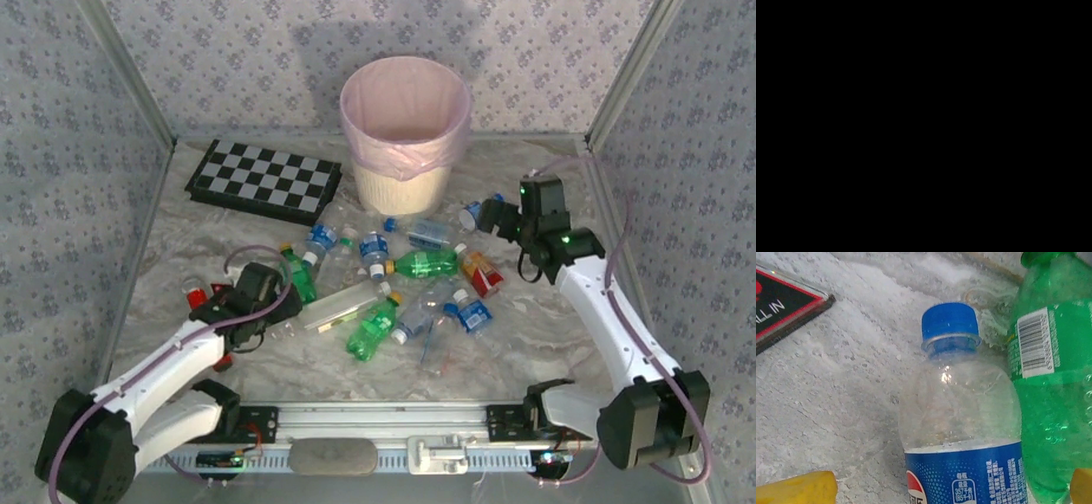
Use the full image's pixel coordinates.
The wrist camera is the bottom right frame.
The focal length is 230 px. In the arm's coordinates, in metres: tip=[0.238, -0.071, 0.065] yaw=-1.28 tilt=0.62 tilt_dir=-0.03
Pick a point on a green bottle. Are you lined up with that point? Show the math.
Green bottle: pixel (1065, 395)
Spot straight below the gripper: (951, 483)
Gap right in the picture ≈ 0.053 m
Gap up in the picture ≈ 0.036 m
Picture right, in the arm's axes = (cos(yaw), sin(yaw)) = (cos(-1.28), sin(-1.28)) = (0.287, -0.958)
Picture up, in the arm's axes = (-sin(yaw), cos(yaw)) = (0.958, 0.287)
Move = gap right × picture right + gap up × picture up = 0.053 × (0.287, -0.958) + 0.036 × (0.958, 0.287) = (0.050, -0.040) m
New position = tip + move = (0.238, -0.071) + (0.050, -0.040) = (0.288, -0.111) m
Distance to move = √(0.050² + (-0.040)²) = 0.064 m
Lined up (within 0.02 m)? 0.064 ≥ 0.02, so no
